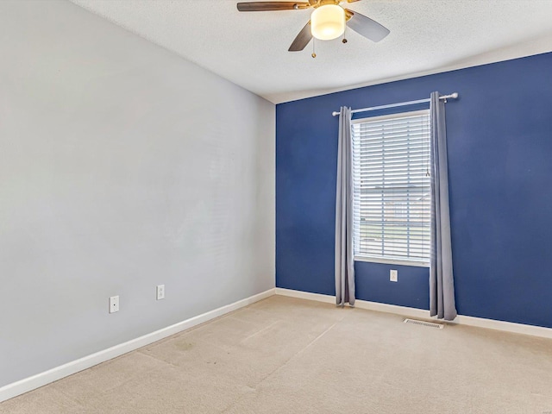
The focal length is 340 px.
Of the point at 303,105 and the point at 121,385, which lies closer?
the point at 121,385

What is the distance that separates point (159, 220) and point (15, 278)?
1.07m

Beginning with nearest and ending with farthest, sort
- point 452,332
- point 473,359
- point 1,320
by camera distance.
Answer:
point 1,320, point 473,359, point 452,332

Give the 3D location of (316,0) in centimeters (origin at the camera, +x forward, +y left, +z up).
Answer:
(195, -23, 119)

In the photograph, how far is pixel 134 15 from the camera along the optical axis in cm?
237

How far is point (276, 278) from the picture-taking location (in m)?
4.36

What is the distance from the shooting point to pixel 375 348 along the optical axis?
104 inches

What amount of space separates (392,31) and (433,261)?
209 cm

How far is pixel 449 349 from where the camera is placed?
2.62 meters

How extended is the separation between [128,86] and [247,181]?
1668mm

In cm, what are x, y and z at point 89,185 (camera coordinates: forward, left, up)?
(233, 129, 15)

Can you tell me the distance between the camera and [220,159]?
3.48 m

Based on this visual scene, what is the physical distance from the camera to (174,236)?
2959 millimetres

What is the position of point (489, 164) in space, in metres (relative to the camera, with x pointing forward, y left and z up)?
(3.10, -1.97, 0.39)

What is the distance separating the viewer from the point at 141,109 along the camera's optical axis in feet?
8.80

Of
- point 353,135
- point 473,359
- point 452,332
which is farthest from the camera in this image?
point 353,135

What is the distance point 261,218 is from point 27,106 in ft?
8.57

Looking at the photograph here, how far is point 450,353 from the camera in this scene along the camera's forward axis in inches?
101

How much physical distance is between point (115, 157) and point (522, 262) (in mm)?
3505

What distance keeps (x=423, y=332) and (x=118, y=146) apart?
9.76 ft

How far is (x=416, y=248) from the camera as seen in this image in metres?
3.48

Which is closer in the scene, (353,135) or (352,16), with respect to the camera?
(352,16)
